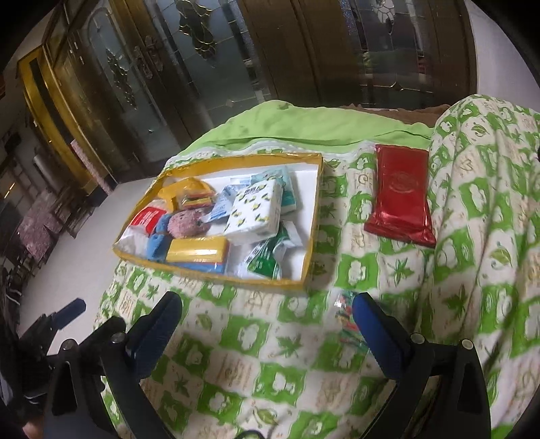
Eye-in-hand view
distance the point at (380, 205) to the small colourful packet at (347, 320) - 0.13 m
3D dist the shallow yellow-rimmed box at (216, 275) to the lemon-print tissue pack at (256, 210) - 0.07 m
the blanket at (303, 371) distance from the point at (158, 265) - 0.18 m
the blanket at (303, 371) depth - 0.15 m
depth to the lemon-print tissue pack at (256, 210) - 0.21 m
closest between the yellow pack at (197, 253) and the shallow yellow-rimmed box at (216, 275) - the shallow yellow-rimmed box
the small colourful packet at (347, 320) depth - 0.16 m
